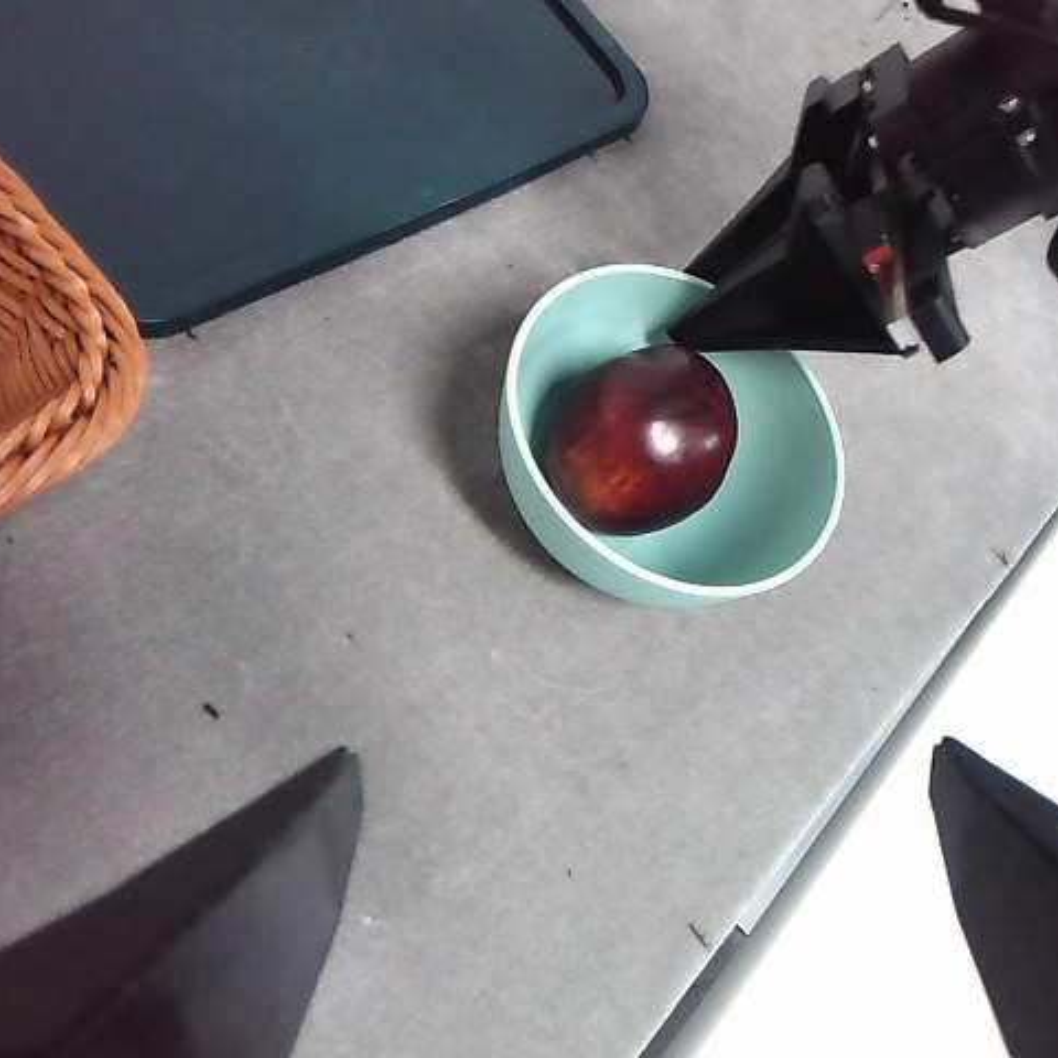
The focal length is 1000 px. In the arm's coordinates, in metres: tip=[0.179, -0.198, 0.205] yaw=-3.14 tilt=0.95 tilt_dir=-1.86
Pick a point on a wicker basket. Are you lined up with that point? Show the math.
Wicker basket: pixel (38, 362)
Where the gripper would land if lowered straight down: (397, 965)
Gap right in the image ≈ -0.115 m
Gap up in the image ≈ 0.126 m
Image right, in the arm's axes = (cos(yaw), sin(yaw)) = (cos(-3.14), sin(-3.14)) = (-1.000, -0.002)
Image up, in the arm's axes = (-sin(yaw), cos(yaw)) = (0.002, -1.000)
Move = gap right × image right + gap up × image up = -0.115 × (-1.000, -0.002) + 0.126 × (0.002, -1.000) = (0.115, -0.126) m
New position = tip + move = (0.179, -0.198) + (0.115, -0.126) = (0.294, -0.324) m
Distance to move = √(0.115² + (-0.126)²) = 0.171 m
Lined up (within 0.02 m)? 0.171 ≥ 0.02, so no
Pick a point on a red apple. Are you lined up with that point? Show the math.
Red apple: pixel (640, 446)
Where the gripper would land if lowered straight down: (397, 965)
Gap right in the image ≈ 0.046 m
Gap up in the image ≈ 0.144 m
Image right, in the arm's axes = (cos(yaw), sin(yaw)) = (cos(-3.14), sin(-3.14)) = (-1.000, -0.002)
Image up, in the arm's axes = (-sin(yaw), cos(yaw)) = (0.002, -1.000)
Move = gap right × image right + gap up × image up = 0.046 × (-1.000, -0.002) + 0.144 × (0.002, -1.000) = (-0.046, -0.144) m
New position = tip + move = (0.179, -0.198) + (-0.046, -0.144) = (0.133, -0.342) m
Distance to move = √((-0.046)² + (-0.144)²) = 0.151 m
Lined up (within 0.02 m)? 0.151 ≥ 0.02, so no
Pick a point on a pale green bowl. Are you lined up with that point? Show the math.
Pale green bowl: pixel (772, 516)
Where the gripper would land if lowered straight down: (397, 965)
Gap right in the image ≈ 0.104 m
Gap up in the image ≈ 0.143 m
Image right, in the arm's axes = (cos(yaw), sin(yaw)) = (cos(-3.14), sin(-3.14)) = (-1.000, -0.002)
Image up, in the arm's axes = (-sin(yaw), cos(yaw)) = (0.002, -1.000)
Move = gap right × image right + gap up × image up = 0.104 × (-1.000, -0.002) + 0.143 × (0.002, -1.000) = (-0.104, -0.143) m
New position = tip + move = (0.179, -0.198) + (-0.104, -0.143) = (0.075, -0.341) m
Distance to move = √((-0.104)² + (-0.143)²) = 0.177 m
Lined up (within 0.02 m)? 0.177 ≥ 0.02, so no
